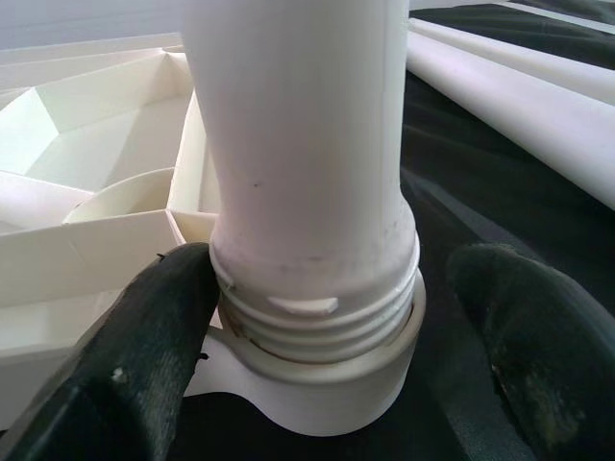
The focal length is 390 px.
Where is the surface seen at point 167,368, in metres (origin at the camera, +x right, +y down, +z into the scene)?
(-0.023, 0.024, 0.065)

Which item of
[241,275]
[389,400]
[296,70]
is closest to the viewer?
[296,70]

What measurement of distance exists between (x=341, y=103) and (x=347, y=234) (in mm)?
22

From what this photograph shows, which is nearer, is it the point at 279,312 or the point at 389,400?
the point at 279,312

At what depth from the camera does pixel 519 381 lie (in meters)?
0.070

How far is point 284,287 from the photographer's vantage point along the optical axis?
0.070 meters

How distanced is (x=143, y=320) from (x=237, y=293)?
0.74 inches

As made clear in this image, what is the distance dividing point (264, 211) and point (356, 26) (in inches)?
1.23

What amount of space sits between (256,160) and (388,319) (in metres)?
0.042

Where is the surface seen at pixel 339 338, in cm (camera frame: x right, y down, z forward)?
(0.7, 2.2, 7.5)

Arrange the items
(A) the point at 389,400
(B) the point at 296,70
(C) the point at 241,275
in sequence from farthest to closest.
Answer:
(A) the point at 389,400 → (C) the point at 241,275 → (B) the point at 296,70

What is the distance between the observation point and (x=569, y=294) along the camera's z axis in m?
0.067

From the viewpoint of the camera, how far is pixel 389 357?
8.4cm

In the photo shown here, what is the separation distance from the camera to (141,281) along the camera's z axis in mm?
73

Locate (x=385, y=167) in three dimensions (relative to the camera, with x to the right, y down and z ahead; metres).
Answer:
(0.013, -0.010, 0.064)

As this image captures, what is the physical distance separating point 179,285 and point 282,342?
2.3 centimetres

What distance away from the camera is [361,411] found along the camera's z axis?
0.097 meters

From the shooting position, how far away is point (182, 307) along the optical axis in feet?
0.235

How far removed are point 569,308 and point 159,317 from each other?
0.231 ft

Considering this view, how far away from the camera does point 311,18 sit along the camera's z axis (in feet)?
0.166

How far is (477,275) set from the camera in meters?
0.082

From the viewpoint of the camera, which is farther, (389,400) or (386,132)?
(389,400)

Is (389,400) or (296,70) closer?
(296,70)
